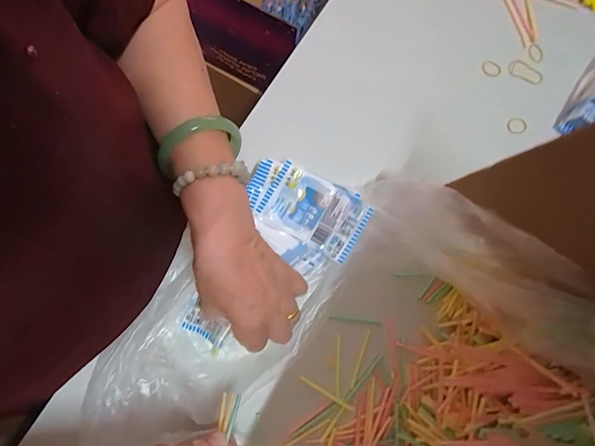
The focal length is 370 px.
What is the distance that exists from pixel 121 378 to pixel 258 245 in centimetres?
18.7

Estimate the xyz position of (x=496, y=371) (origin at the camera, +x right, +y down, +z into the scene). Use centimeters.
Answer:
(17.9, 13.5, 35.7)

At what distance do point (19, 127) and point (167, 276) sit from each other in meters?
0.230

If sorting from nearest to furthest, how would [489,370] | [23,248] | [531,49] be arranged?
[23,248] → [489,370] → [531,49]

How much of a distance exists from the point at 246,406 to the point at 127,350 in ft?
0.423

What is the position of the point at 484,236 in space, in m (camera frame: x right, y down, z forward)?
(0.158, 0.012, 0.336)

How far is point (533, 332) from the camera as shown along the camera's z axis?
305 mm

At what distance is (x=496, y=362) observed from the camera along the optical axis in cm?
35.9

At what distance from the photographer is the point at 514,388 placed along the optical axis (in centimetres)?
34.7

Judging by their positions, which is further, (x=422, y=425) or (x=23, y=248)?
(x=422, y=425)

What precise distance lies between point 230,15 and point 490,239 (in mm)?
448

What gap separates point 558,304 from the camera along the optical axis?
30.8 centimetres

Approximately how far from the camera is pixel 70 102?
0.660 ft

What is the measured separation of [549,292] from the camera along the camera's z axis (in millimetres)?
316

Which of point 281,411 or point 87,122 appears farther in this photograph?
point 281,411

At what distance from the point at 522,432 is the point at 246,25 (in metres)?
0.561

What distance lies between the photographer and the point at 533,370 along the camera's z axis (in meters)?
0.344

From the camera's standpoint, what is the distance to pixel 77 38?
0.212m

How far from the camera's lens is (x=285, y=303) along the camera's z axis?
341 millimetres

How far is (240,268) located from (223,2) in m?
0.399

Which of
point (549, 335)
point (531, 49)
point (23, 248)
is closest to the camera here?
point (23, 248)

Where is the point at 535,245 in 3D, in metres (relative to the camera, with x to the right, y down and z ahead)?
(0.188, 0.018, 0.317)

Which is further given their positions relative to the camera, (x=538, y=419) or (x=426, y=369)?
(x=426, y=369)
